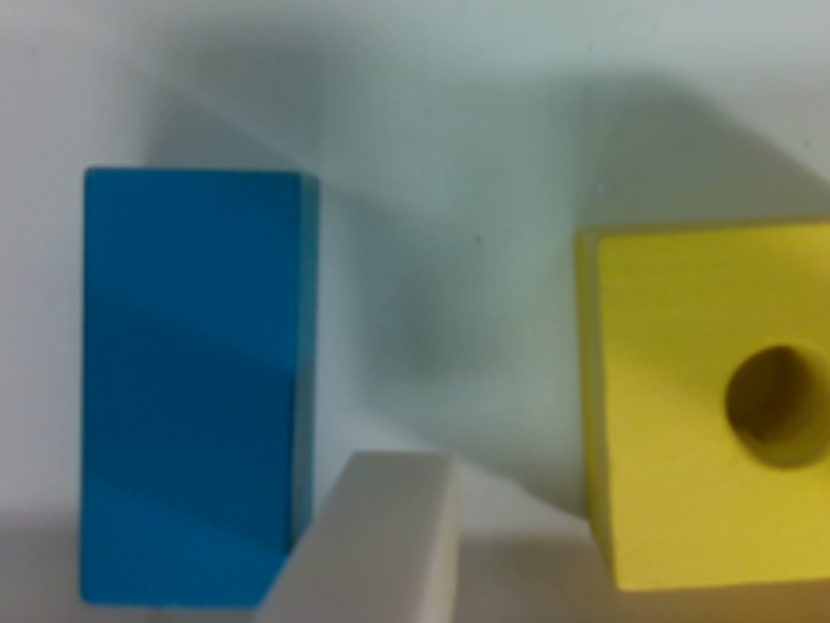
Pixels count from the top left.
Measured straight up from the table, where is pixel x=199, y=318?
Approximately 1.1 inches.
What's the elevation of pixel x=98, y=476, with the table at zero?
Approximately 1.1 inches.
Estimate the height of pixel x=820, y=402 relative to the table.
Approximately 0.9 inches.
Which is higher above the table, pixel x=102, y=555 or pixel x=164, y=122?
Pixel x=102, y=555.
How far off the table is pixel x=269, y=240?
Approximately 1.1 inches.
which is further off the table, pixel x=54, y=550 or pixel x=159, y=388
Pixel x=159, y=388.
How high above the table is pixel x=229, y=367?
Approximately 1.1 inches.
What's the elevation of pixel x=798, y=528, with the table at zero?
Approximately 1.2 inches.
